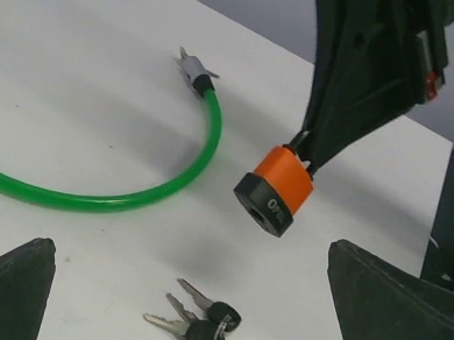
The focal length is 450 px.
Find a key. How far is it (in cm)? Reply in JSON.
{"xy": [217, 311], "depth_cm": 31.1}
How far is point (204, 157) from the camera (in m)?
0.42
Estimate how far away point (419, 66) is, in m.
0.28
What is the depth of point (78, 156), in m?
0.39
